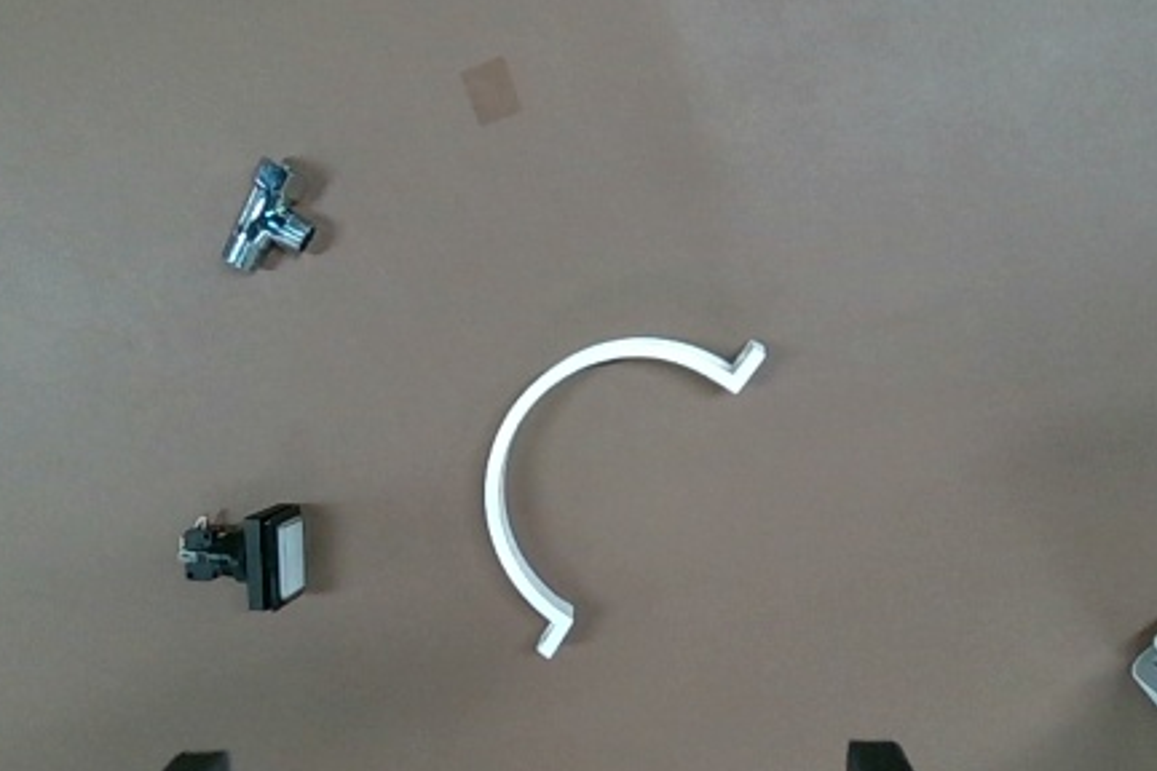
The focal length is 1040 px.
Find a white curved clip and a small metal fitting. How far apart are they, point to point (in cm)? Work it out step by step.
White curved clip: at (729, 376), depth ~ 53.1 cm
Small metal fitting: at (266, 223), depth ~ 53.1 cm
Offset in the image plane ~ 25.0 cm
Depth offset = 53.1 - 53.1 = 0.0 cm
Straight-line distance = sqrt(offset in the image plane**2 + depth offset**2) = sqrt(25.0**2 + 0.0**2) = 25.0 cm
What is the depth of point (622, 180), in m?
0.540
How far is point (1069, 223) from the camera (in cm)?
53.9
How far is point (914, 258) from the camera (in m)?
0.543
